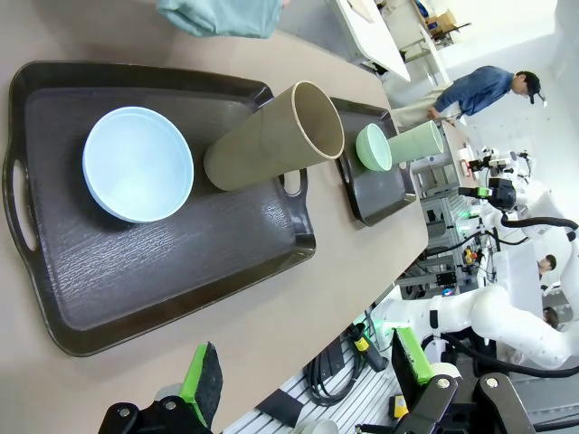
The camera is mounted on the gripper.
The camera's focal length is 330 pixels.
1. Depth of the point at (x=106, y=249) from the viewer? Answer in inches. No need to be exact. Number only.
11
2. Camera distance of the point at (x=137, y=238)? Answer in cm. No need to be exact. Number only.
32
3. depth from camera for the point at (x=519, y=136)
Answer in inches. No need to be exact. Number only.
123
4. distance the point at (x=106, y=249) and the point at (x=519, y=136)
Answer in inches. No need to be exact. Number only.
167
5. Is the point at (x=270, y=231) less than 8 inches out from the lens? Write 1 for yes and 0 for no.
0
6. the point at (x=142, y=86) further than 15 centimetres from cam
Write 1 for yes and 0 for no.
1
